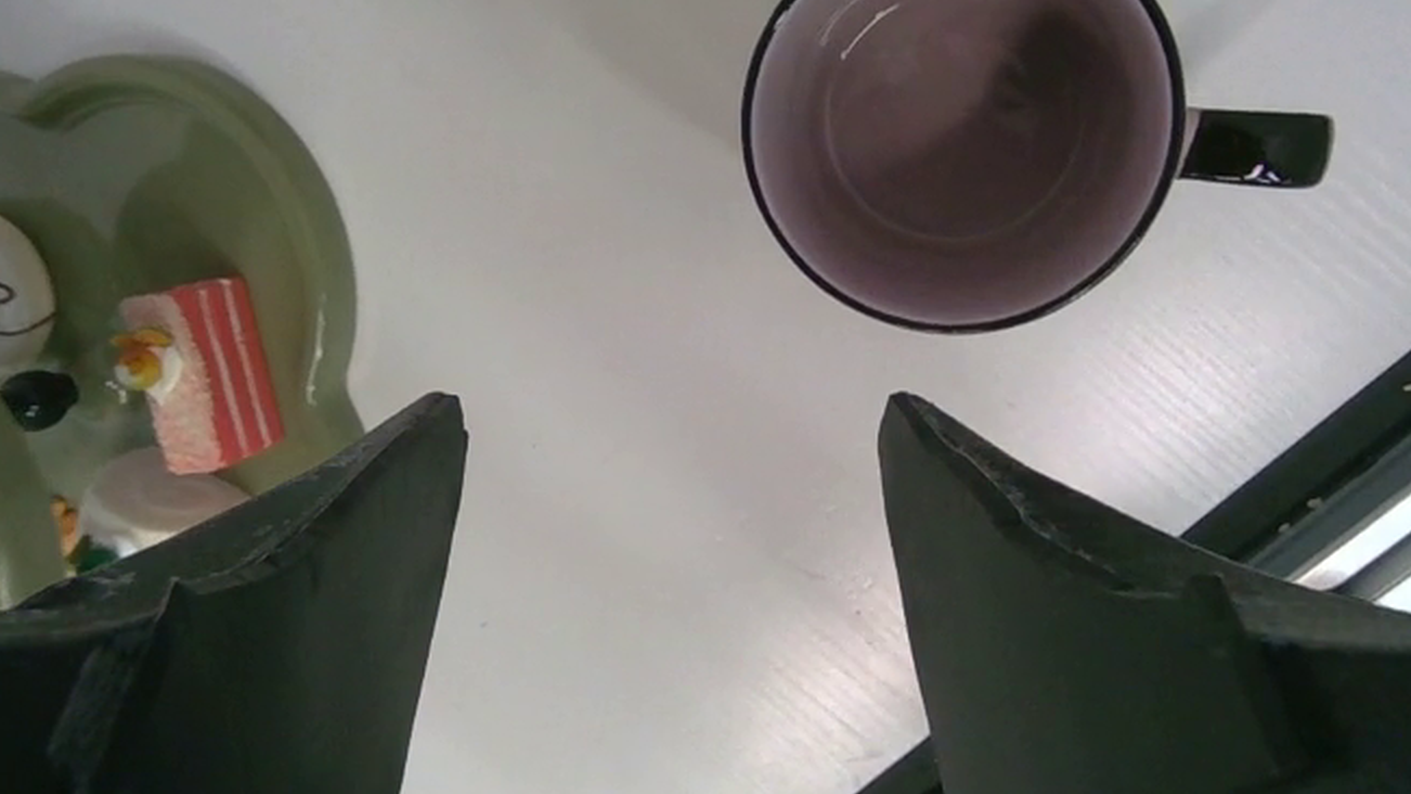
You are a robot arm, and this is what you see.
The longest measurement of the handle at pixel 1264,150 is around 27 millimetres.
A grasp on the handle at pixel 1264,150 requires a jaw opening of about 14 millimetres.
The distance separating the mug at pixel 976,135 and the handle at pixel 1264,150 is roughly 88 millimetres.
